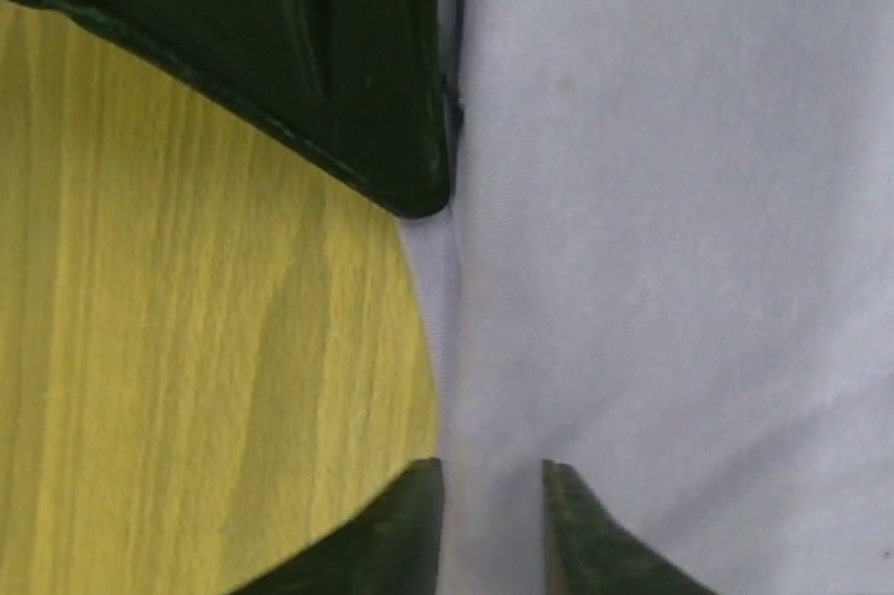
Hey, is the cloth seen at <788, 226> within 2.5 in of your fingertips right now?
[A] Yes
[B] No
B
